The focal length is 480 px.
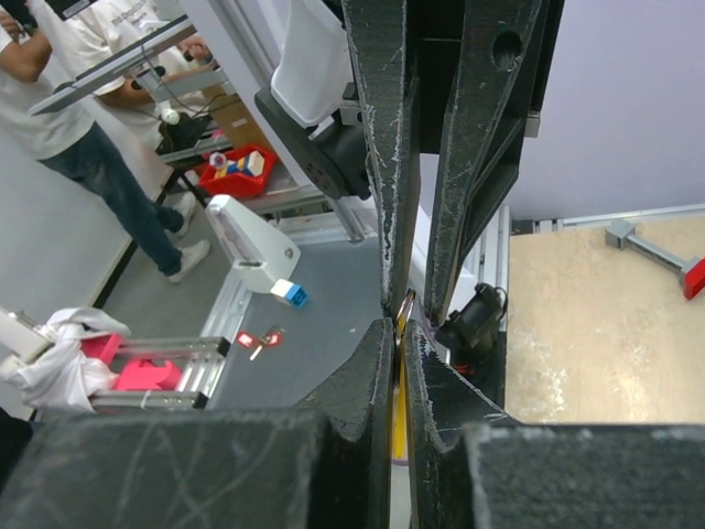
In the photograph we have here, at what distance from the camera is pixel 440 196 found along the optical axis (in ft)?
0.453

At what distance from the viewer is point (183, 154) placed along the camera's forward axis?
5.178ft

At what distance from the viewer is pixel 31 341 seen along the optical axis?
0.907m

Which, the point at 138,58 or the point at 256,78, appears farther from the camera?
the point at 138,58

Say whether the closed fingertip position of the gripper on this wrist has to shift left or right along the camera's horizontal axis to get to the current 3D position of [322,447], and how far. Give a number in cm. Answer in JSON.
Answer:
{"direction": "left", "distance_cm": 1.6}

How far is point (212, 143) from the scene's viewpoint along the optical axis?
149.8 centimetres

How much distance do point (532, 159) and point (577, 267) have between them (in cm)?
19.4

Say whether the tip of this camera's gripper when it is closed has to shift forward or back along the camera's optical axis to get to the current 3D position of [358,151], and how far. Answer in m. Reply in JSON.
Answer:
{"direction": "forward", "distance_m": 0.330}

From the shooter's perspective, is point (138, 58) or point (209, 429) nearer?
point (209, 429)

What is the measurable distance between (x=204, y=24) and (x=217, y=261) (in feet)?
6.207

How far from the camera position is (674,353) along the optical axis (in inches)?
22.63

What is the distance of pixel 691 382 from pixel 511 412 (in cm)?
22.5

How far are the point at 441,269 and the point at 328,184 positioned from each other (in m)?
0.362

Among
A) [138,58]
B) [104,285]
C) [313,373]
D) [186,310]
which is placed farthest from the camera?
[104,285]

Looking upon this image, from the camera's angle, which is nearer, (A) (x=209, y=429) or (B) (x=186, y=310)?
(A) (x=209, y=429)

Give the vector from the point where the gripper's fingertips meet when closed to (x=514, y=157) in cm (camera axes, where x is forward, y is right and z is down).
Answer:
(3.1, 4.8, -6.9)

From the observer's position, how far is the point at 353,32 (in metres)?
0.137

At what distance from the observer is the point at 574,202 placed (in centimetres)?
80.5

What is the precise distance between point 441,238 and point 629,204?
2.566ft

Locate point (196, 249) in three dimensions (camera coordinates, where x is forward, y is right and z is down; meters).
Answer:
(2.652, -0.822, -0.078)

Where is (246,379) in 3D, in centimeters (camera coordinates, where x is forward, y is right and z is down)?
(85.2, -18.2, 20.0)

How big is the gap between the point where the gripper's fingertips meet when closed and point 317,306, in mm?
750

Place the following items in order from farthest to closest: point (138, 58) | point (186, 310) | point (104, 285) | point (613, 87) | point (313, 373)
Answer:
point (104, 285), point (186, 310), point (138, 58), point (313, 373), point (613, 87)

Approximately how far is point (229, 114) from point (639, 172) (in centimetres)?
95.8

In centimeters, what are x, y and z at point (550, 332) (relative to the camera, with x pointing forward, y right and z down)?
(67.0, 28.9, 9.9)

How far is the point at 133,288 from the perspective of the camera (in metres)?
2.698

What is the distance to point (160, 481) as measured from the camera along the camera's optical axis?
0.032m
